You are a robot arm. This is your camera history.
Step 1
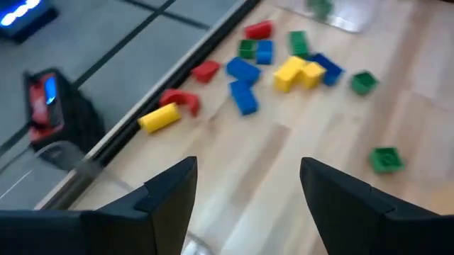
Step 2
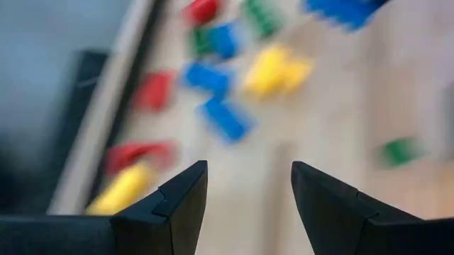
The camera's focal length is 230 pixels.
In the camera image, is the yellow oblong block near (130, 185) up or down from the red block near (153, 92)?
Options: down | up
down
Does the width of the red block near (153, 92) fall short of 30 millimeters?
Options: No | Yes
No
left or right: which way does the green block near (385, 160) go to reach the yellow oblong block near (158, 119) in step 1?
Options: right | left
left
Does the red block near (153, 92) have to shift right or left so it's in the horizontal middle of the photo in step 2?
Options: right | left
right
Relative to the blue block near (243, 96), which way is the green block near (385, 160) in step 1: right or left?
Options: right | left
right
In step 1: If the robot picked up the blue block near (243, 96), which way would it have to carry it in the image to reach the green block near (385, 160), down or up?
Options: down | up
down
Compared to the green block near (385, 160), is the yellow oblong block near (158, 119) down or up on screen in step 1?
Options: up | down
up
